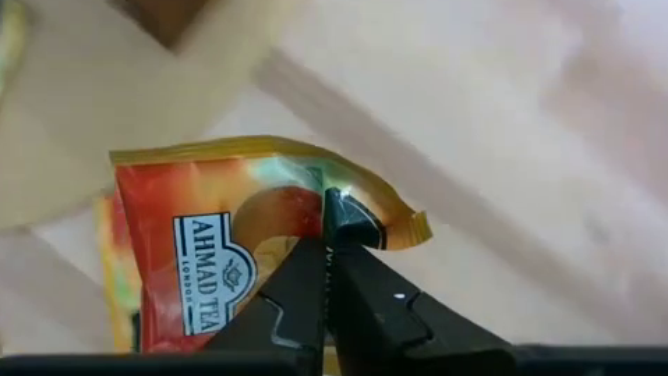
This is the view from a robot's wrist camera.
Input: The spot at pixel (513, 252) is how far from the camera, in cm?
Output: ~20.0 cm
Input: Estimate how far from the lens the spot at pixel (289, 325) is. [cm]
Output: ~6.5 cm
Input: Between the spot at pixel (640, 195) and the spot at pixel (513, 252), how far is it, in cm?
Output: ~5.8 cm
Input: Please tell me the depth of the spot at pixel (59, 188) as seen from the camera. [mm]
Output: ~189 mm
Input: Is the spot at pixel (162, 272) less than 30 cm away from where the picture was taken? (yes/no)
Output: Yes
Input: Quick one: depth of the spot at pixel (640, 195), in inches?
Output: ~8.0 in
